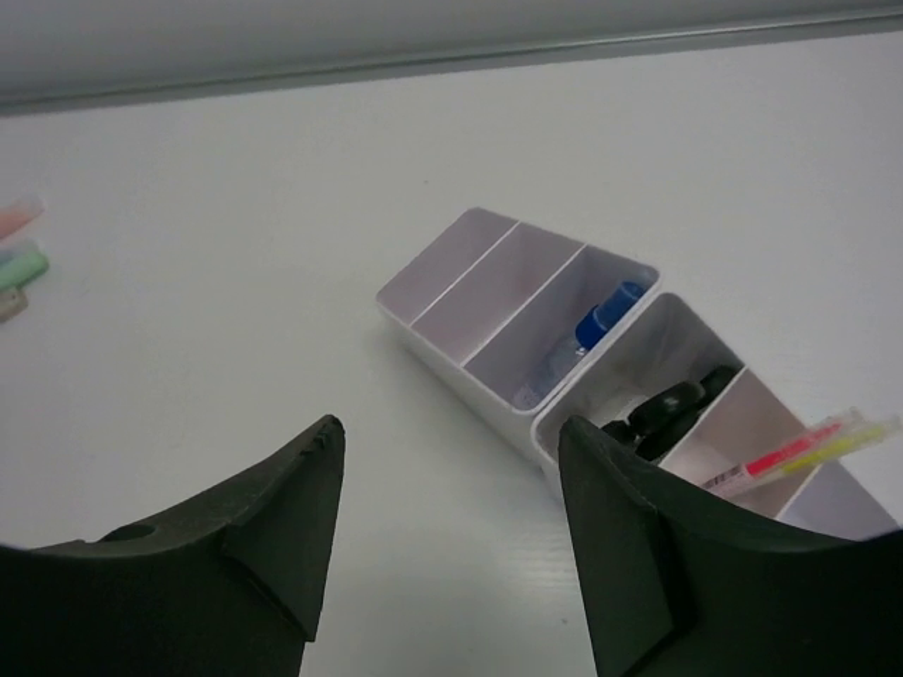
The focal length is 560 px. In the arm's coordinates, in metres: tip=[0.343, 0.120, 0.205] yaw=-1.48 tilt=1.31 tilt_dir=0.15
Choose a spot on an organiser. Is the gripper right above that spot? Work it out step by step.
Organiser: pixel (500, 285)
Going straight down, the gripper lands at: (525, 534)
Error right in the image: about -0.002 m
Error up in the image: about 0.138 m
Image right, in the arm's axes = (cos(yaw), sin(yaw)) = (cos(-1.48), sin(-1.48)) = (0.091, -0.996)
Image up, in the arm's axes = (-sin(yaw), cos(yaw)) = (0.996, 0.091)
Move = error right * image right + error up * image up = -0.002 * (0.091, -0.996) + 0.138 * (0.996, 0.091) = (0.137, 0.015) m
New position = tip + move = (0.343, 0.120) + (0.137, 0.015) = (0.480, 0.135) m
Distance to move = sqrt(0.137^2 + 0.015^2) = 0.138 m
Lined up (within 0.02 m)? 0.138 >= 0.02, so no
